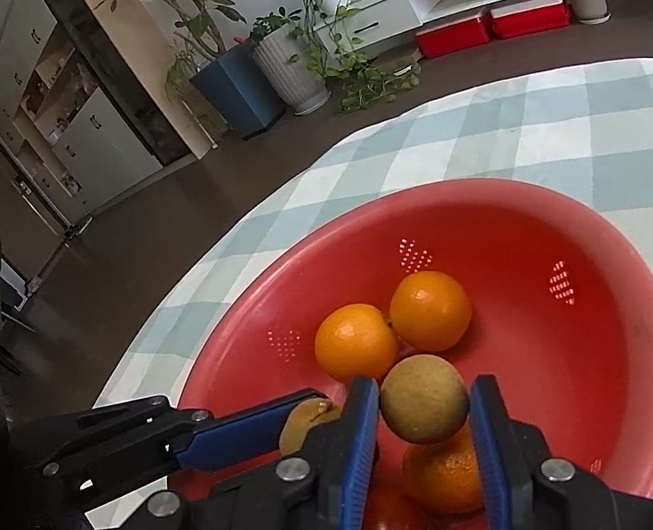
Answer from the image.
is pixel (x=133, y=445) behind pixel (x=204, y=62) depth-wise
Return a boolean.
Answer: False
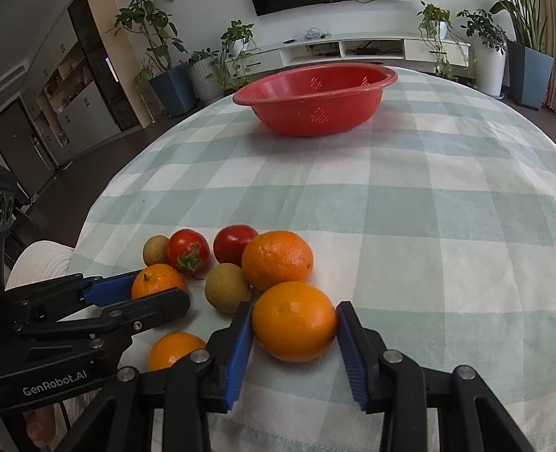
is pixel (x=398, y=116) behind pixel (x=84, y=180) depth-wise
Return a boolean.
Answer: False
